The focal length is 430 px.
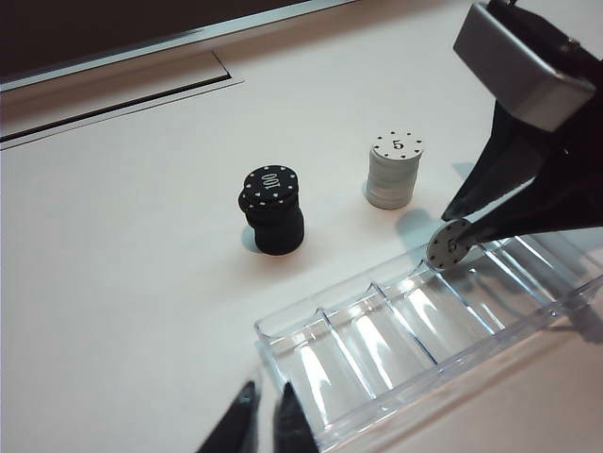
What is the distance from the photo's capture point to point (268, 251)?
31.8 cm

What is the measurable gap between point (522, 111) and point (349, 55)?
400 millimetres

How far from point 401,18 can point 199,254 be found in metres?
0.49

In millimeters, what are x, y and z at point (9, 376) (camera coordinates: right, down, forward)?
(-185, 92, 264)

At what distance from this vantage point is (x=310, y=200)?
359 mm

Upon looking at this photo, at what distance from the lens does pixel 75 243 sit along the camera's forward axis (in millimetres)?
344

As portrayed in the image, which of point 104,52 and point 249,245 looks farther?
point 104,52

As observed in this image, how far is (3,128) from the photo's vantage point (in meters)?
0.48

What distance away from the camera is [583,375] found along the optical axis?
0.24 m

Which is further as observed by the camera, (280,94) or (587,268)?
(280,94)

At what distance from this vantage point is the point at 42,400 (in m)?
0.25

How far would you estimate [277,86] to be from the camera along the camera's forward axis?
50.5cm

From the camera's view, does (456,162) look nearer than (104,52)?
Yes

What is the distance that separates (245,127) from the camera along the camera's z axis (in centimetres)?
44.7

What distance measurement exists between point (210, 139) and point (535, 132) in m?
0.30

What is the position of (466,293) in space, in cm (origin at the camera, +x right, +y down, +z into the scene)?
(10.3, 4.3, 28.2)

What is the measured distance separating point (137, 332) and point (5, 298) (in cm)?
11.1

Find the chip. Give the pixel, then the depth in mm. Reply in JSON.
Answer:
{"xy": [451, 248], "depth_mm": 283}
